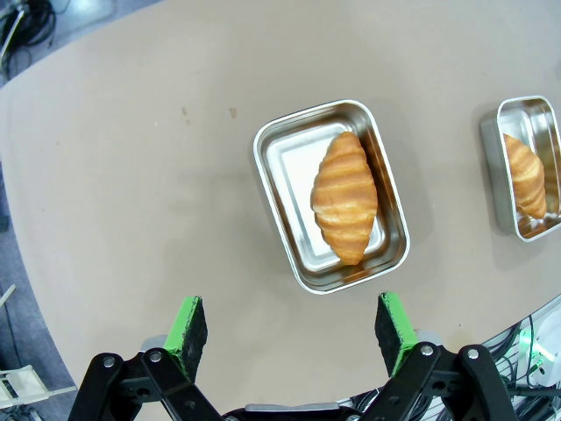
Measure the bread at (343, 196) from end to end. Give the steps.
Real span ≈ 12.7 cm
Edge pixels: (329, 147), (361, 258)
Span in the image = √((361 - 329)² + (258 - 147)²) = 116 px
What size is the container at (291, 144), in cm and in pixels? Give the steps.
Real span ≈ 19.0 cm
Edge pixels: (305, 110), (360, 282)
Span in the image = √((360 - 305)² + (282 - 110)²) = 181 px
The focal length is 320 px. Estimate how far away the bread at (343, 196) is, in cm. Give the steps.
Distance = focal length · real span / span in the image = 320 · 12.7 / 116 = 35.0 cm
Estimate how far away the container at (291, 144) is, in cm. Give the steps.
Distance = focal length · real span / span in the image = 320 · 19.0 / 181 = 33.6 cm
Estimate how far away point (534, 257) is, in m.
0.382
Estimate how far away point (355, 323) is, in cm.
38.3
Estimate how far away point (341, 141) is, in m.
0.334
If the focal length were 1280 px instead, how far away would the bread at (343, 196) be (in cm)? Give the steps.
Distance = focal length · real span / span in the image = 1280 · 12.7 / 116 = 140.1 cm
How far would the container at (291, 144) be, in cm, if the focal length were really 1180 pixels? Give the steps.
Distance = focal length · real span / span in the image = 1180 · 19.0 / 181 = 123.9 cm
